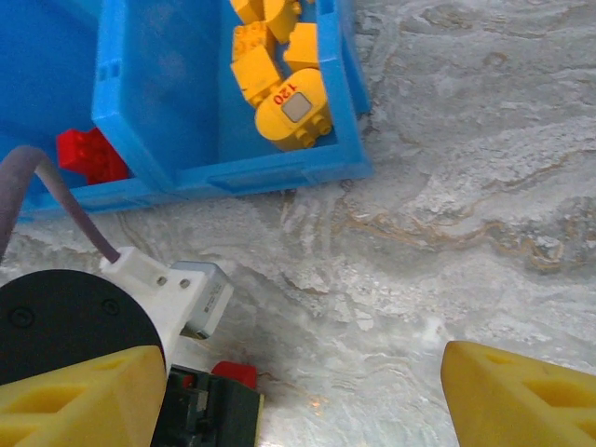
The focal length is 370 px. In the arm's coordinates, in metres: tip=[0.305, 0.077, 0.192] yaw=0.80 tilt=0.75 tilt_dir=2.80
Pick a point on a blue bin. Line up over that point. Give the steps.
Blue bin: pixel (271, 172)
Going straight down, the gripper lands at: (392, 326)
Error right in the picture ≈ -0.066 m
Error up in the picture ≈ 0.104 m
Picture right, in the arm's axes = (cos(yaw), sin(yaw)) = (cos(0.80), sin(0.80)) = (0.697, 0.717)
Picture up, in the arm's axes = (-sin(yaw), cos(yaw)) = (-0.717, 0.697)
Move = error right × picture right + error up × picture up = -0.066 × (0.697, 0.717) + 0.104 × (-0.717, 0.697) = (-0.121, 0.025) m
Target = tip + move = (0.305, 0.077) + (-0.121, 0.025) = (0.184, 0.102) m
Length of the move = √((-0.121)² + 0.025²) = 0.124 m
Lined up before the move (within 0.02 m)? 0.124 ≥ 0.02, so no
